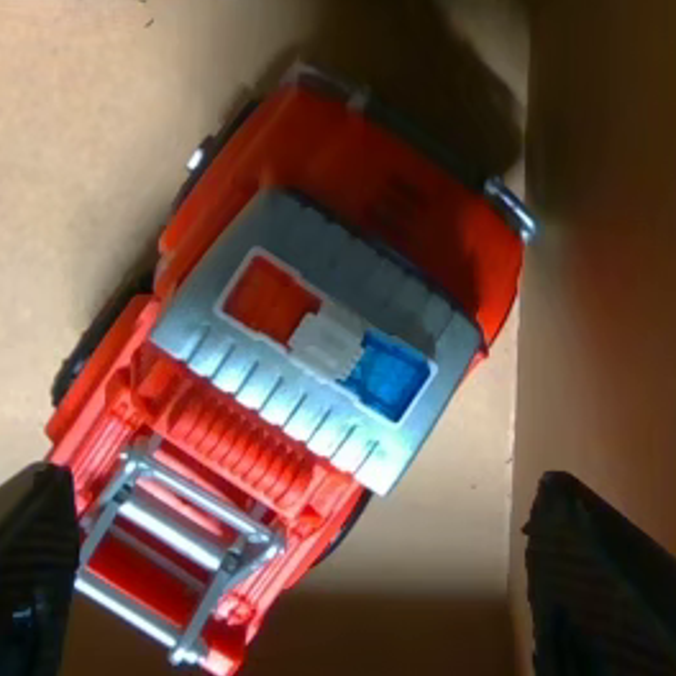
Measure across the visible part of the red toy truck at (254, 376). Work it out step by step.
True span ≈ 8.7 cm
Opposite edges: (100, 600), (419, 139)
Span in the image = √((419 − 100)² + (600 − 139)²) = 561 px
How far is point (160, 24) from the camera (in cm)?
17.5
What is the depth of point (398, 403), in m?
0.110
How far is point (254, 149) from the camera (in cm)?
12.9
